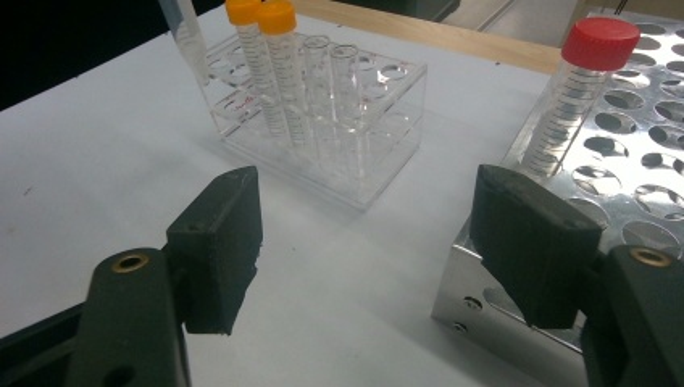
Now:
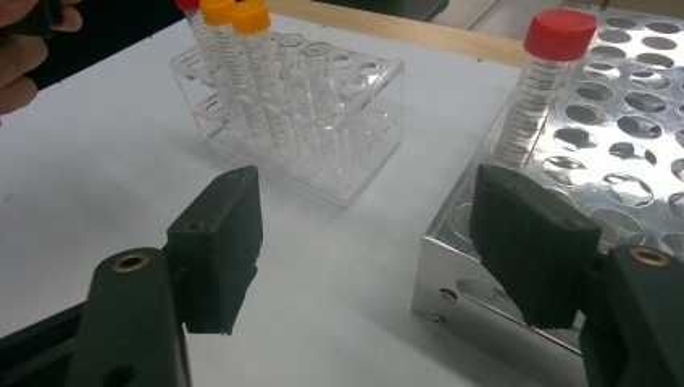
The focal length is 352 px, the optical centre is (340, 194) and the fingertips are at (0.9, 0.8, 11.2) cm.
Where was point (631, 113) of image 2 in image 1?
[663, 123]
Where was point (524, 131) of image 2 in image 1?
[553, 139]
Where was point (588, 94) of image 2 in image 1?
[616, 102]
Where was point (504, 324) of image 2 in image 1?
[524, 332]
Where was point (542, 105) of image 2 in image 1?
[574, 114]
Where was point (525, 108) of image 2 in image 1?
[556, 116]
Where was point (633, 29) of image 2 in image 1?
[662, 36]
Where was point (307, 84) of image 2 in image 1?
[330, 86]
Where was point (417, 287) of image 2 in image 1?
[439, 294]
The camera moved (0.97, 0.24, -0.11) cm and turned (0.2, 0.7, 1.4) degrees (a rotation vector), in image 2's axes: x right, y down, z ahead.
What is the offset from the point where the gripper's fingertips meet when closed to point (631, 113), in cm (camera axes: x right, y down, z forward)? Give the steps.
In image 1: (663, 123)
Lens distortion: small
Corrected for the turn = (663, 123) rotated by (-0.2, -0.7, -1.4) degrees = (653, 117)
Parallax in x = 653 - 631 = 22 px
Pixels from centre = 653 - 340 = 313 px
Depth = (focal length * move right - pixels from centre * move ahead) / parallax = (352 * 0.97 - 313 * (-0.11)) / 22 = (341.44 - (-34.43)) / 22 = 375.87 / 22 = 17.1 cm
Right of the camera: about 14.3 cm
Down from the camera: about -4.0 cm
From the fingertips = (right, down, depth) - fingertips = (14.3, -4.0, 17.1) - (0.9, 0.8, 11.2) = (13.4, -4.8, 5.9) cm
Between the fingers? no
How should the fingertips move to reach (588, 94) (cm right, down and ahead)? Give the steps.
In image 1: (616, 102)
Lens distortion: small
Corrected for the turn = (616, 102) rotated by (-0.2, -0.7, -1.4) degrees = (607, 98)
Parallax in x = 607 - 588 = 19 px
Pixels from centre = 607 - 340 = 267 px
Depth = (focal length * move right - pixels from centre * move ahead) / parallax = (352 * 0.97 - 267 * (-0.11)) / 19 = (341.44 - (-29.37)) / 19 = 370.81 / 19 = 19.5 cm
Right of the camera: about 13.9 cm
Down from the camera: about -5.6 cm
From the fingertips = (right, down, depth) - fingertips = (13.9, -5.6, 19.5) - (0.9, 0.8, 11.2) = (13.0, -6.4, 8.3) cm
Between the fingers? no
